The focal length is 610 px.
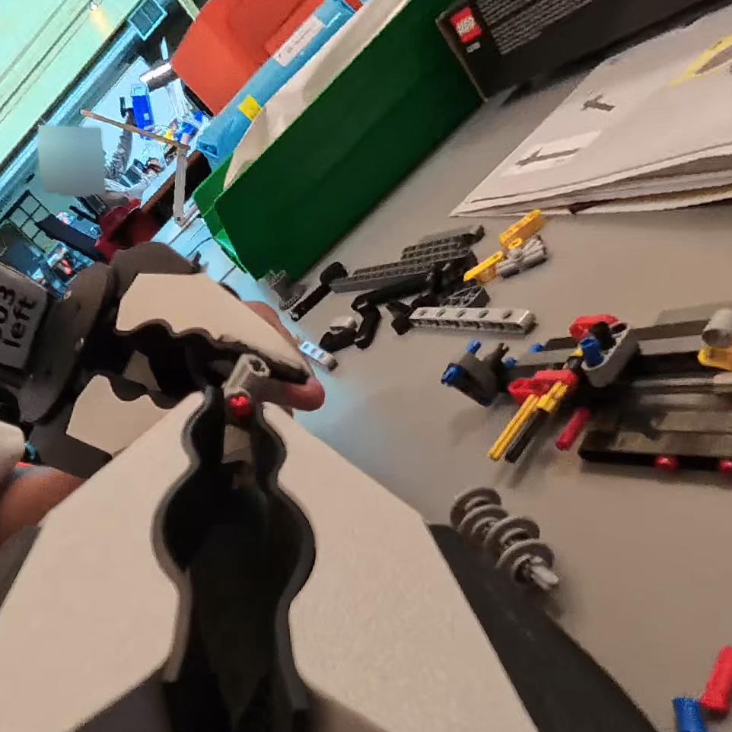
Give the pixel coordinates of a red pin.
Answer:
[239,403]

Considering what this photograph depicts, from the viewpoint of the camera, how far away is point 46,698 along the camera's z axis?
5.8 cm

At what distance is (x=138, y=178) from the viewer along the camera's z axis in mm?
3611

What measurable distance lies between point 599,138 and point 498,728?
37.9 cm

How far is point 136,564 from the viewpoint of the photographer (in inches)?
3.10

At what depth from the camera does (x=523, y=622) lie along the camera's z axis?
8.0 cm

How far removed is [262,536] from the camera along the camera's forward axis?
0.277 meters

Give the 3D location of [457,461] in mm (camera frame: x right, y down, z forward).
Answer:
(34, 42, 262)

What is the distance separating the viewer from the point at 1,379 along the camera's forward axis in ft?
0.807

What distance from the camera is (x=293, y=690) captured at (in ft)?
0.212

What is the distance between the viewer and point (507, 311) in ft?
1.020

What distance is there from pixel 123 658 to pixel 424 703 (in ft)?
0.116

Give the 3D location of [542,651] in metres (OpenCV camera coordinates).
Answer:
(0.021, 0.035, 0.076)
